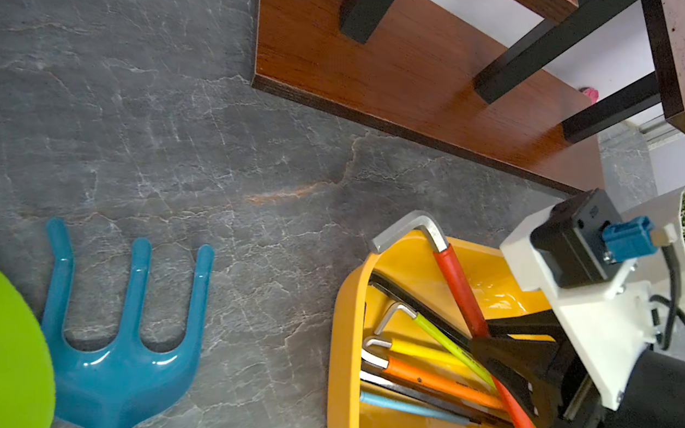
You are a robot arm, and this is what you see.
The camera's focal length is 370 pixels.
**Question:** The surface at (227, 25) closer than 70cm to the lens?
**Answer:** yes

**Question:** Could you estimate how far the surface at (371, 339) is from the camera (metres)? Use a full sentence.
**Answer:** The surface at (371, 339) lies at roughly 0.262m from the camera.

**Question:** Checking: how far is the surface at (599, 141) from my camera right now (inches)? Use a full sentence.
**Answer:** The surface at (599, 141) appears at a camera distance of 20.7in.

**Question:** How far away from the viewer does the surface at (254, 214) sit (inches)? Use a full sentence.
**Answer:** The surface at (254, 214) lies at roughly 10.6in from the camera.

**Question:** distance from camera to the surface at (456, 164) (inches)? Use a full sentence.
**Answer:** Relative to the camera, the surface at (456, 164) sits at a depth of 14.5in.

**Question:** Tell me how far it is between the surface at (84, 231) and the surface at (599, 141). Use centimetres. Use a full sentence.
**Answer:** A straight line from the surface at (84, 231) to the surface at (599, 141) would be 62.6cm long.

